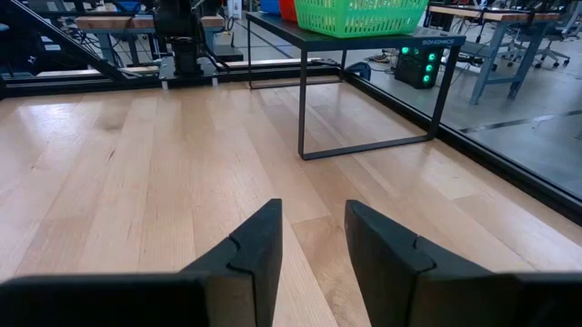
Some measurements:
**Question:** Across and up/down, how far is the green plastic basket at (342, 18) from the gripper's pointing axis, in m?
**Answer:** 0.046 m right, then 0.090 m up.

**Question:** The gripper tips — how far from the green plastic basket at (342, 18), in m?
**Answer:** 0.278 m.

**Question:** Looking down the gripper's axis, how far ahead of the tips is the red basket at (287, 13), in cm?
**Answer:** 42.3 cm.

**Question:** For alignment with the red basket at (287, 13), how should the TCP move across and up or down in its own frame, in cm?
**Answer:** 1.5 cm left, then 11.4 cm up.

